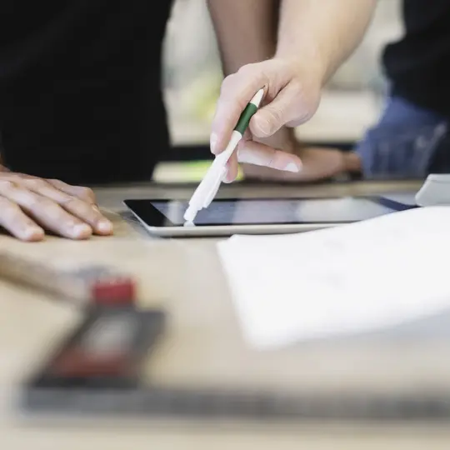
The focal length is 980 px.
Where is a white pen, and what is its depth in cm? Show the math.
Location: (221, 162)
Opposite edges: (187, 222), (262, 89)
Size in pixels = sqrt((262 - 187)**2 + (222 - 89)**2) = 153 px
Actual size ~ 12.7 cm
Distance from the camera = focal length * actual size / size in pixels = 980 * 12.7 / 153 = 81.3 cm
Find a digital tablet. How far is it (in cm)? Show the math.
Location: (259, 214)
Opposite edges: (137, 217), (414, 207)
Size in pixels = sqrt((414 - 137)**2 + (217 - 207)**2) = 277 px
Actual size ~ 24.3 cm
Distance from the camera = focal length * actual size / size in pixels = 980 * 24.3 / 277 = 86.0 cm
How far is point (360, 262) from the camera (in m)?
0.654
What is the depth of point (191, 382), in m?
0.540
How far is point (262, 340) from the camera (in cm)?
57.4
